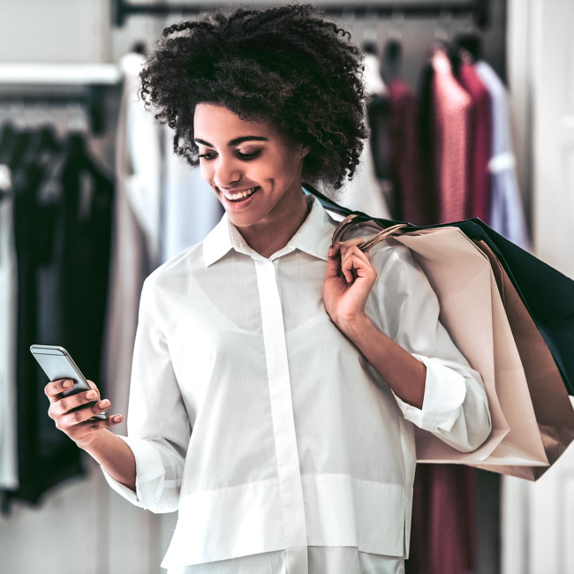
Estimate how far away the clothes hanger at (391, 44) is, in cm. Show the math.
Edges: (393, 12), (388, 84)
Actual span: about 16.3 cm
Span in pixels = sqrt((393 - 388)^2 + (84 - 12)^2) = 72 px
Focal length: about 1460 px
Depth = focal length * actual span / span in pixels = 1460 * 16.3 / 72 = 330.5 cm
